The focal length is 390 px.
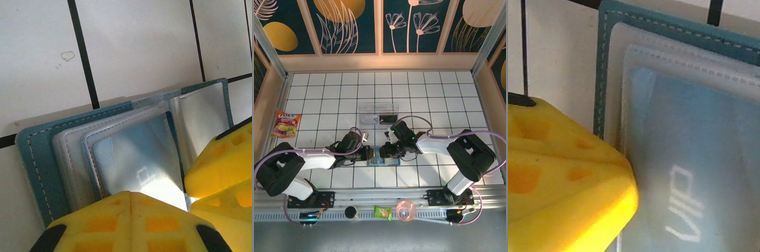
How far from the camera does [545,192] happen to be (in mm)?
93

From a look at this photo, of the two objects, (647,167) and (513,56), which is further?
(513,56)

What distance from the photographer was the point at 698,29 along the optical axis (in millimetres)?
97

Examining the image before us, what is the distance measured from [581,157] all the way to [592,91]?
1.74 inches

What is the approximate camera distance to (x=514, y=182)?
10.0 centimetres

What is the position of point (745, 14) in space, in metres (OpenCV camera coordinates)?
(0.026, -0.025, 0.089)

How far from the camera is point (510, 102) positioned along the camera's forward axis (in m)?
0.120

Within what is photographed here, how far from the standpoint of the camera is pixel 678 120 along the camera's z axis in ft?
0.318

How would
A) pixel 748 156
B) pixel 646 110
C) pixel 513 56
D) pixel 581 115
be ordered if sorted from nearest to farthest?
pixel 748 156, pixel 646 110, pixel 581 115, pixel 513 56

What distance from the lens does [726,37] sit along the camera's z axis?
9.1 cm

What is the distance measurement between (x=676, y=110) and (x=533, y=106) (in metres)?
0.046

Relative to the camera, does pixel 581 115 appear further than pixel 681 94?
Yes

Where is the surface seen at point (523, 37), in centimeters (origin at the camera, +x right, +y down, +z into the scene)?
(-4.5, -3.6, 17.7)

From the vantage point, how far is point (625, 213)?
10.7cm

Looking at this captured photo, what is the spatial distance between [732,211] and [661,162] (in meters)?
0.025

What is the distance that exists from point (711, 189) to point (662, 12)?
50 mm

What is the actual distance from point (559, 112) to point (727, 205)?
2.30 inches

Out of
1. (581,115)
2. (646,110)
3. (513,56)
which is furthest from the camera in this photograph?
(513,56)

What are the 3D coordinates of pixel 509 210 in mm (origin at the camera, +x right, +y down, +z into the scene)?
(-26, 18, 87)

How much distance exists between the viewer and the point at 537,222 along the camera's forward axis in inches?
3.42

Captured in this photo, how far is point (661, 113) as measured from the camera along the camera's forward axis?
10.1cm

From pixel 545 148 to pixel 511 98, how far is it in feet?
0.083
